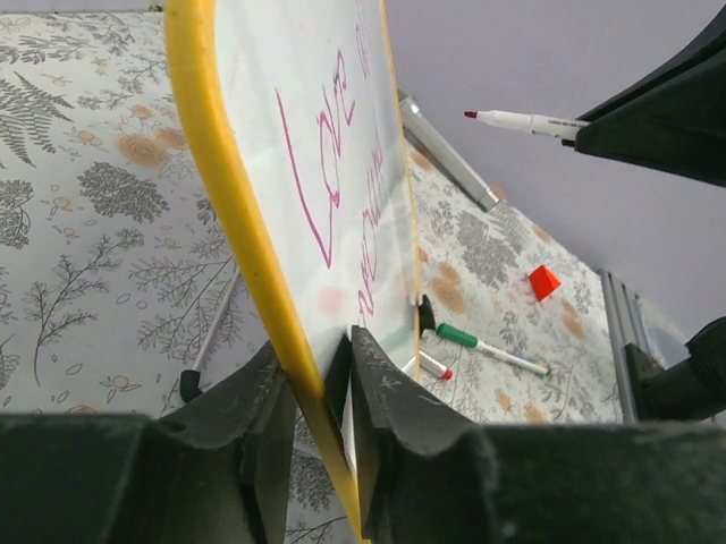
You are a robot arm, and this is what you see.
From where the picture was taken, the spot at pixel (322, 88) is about 0.150 m away.
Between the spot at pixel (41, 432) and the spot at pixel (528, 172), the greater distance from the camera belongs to the spot at pixel (528, 172).
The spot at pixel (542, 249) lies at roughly 0.757 m from the camera.
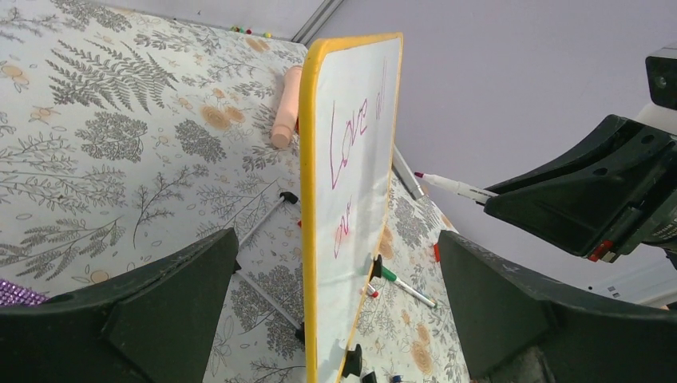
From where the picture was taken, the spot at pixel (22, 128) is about 0.259 m away.
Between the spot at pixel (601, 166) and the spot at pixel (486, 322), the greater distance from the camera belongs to the spot at pixel (601, 166).
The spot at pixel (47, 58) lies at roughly 0.310 m from the camera.
